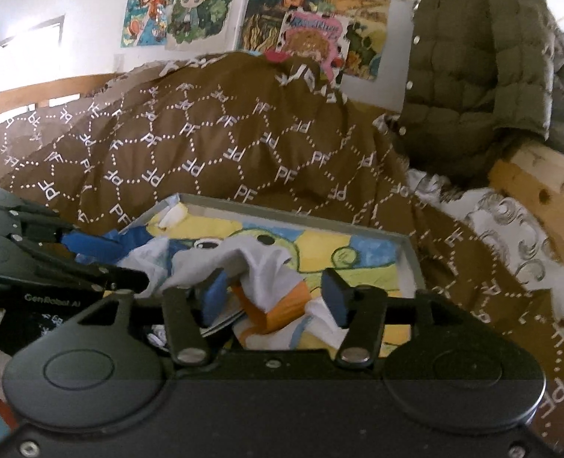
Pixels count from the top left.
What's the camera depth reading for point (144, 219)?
0.338 m.
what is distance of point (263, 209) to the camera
0.398 m.
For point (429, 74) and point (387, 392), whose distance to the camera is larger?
Point (429, 74).
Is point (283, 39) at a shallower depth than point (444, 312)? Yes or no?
No.
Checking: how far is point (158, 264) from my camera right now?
0.245 m.
